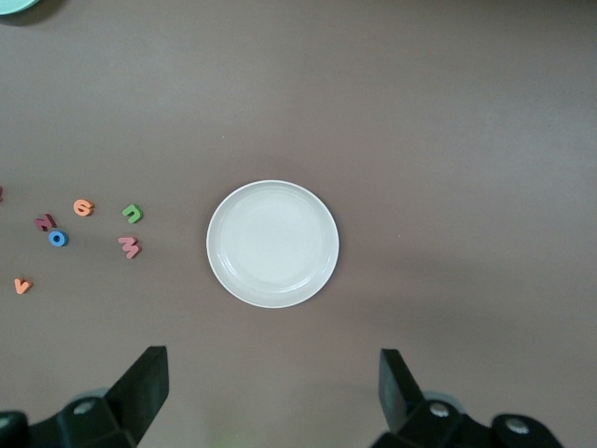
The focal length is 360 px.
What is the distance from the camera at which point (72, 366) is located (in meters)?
0.62

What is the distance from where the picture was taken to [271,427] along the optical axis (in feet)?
2.08

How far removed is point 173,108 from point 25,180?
0.863 ft

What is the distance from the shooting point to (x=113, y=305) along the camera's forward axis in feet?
1.95

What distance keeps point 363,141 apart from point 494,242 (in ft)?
0.85

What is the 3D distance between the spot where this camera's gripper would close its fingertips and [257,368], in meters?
0.49

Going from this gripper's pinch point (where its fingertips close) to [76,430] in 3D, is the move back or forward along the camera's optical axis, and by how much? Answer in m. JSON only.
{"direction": "back", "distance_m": 0.068}

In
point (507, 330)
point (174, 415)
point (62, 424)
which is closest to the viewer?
point (62, 424)

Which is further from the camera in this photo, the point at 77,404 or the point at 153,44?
the point at 153,44

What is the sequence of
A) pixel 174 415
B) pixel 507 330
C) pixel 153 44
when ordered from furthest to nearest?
pixel 174 415 → pixel 507 330 → pixel 153 44

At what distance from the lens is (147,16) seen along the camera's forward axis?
1.671 feet

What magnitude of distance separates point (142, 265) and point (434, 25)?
56.8 cm

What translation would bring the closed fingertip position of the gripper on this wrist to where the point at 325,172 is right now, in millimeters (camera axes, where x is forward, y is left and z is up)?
(382, -47, 140)

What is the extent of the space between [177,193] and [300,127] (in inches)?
8.43

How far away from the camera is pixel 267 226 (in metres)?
0.56

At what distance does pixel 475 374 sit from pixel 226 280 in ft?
1.46

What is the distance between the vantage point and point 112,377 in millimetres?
621

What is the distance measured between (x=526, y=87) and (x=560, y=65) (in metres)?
0.05

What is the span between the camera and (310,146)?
0.54 metres

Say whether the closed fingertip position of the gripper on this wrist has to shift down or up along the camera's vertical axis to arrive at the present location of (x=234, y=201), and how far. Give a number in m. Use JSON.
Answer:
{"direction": "up", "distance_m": 0.096}

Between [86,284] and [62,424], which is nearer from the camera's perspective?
[62,424]

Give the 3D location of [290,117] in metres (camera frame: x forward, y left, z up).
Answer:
(0.531, 0.015, 0.159)

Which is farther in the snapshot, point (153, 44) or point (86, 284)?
point (86, 284)

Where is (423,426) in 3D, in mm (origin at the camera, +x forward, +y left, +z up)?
(98, -34, -55)

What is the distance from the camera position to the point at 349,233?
1.848 ft

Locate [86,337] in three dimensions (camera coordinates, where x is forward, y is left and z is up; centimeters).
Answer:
(60.7, 36.4, -19.0)

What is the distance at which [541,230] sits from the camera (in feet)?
1.82
